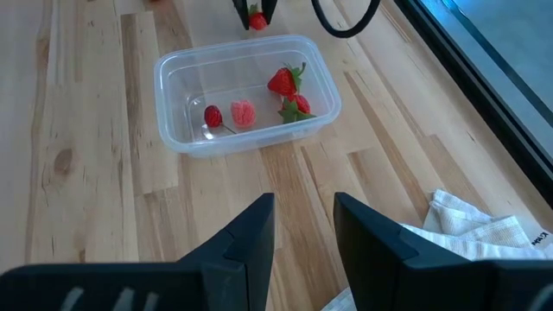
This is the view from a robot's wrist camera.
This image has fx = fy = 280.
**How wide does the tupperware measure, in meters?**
0.120

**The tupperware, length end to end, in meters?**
0.181

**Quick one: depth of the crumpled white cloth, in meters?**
0.256

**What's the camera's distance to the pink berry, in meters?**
0.313

